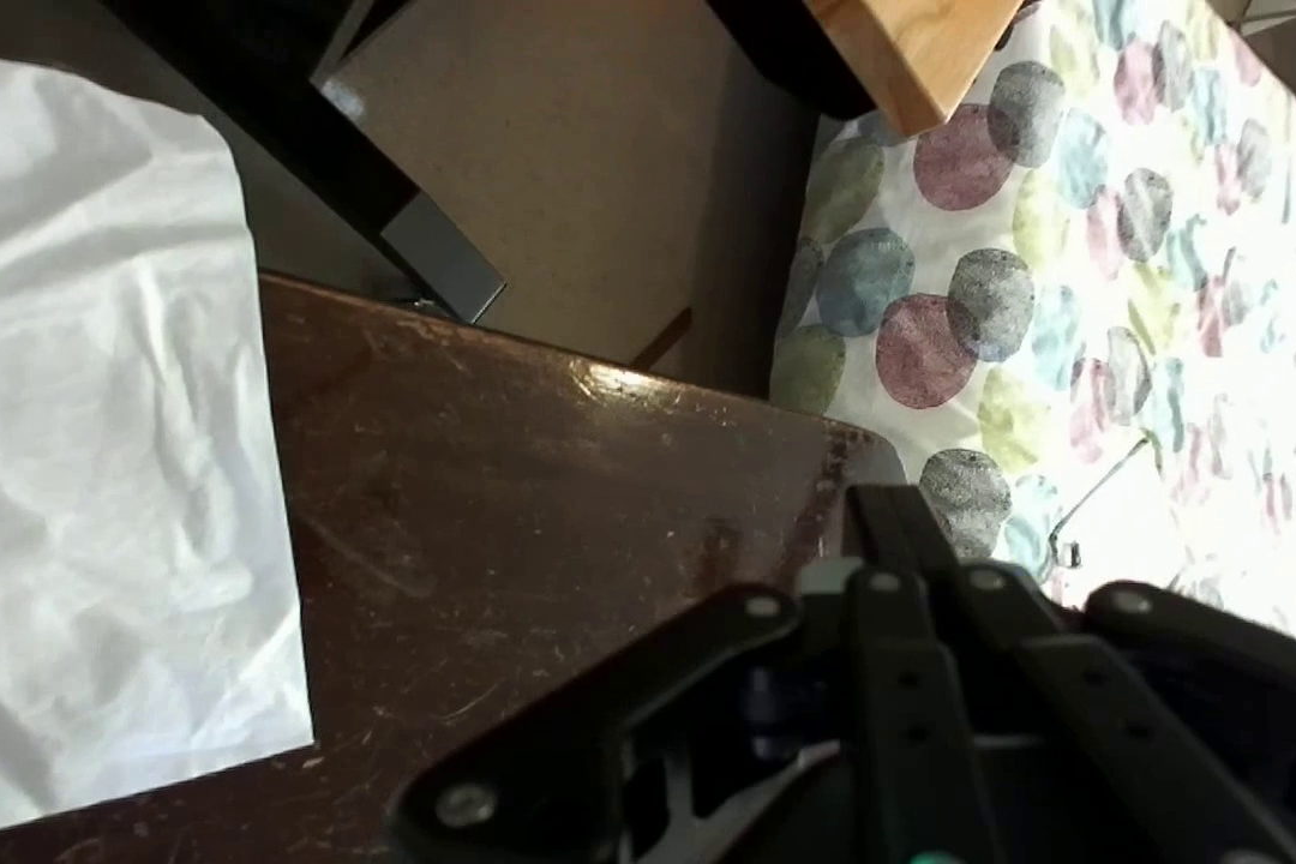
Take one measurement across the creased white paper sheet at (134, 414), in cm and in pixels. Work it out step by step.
Actual size ≈ 19.8 cm
Endpoints: (134, 100), (134, 792)
Size in pixels = 792 - 100 = 692 px
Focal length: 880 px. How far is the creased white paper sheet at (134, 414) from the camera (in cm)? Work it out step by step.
Depth = focal length · actual size / size in pixels = 880 · 19.8 / 692 = 25.2 cm
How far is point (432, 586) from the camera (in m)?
0.290
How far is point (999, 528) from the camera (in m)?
1.072
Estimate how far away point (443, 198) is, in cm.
108.4
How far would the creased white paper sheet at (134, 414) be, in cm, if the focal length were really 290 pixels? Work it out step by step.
Depth = focal length · actual size / size in pixels = 290 · 19.8 / 692 = 8.3 cm
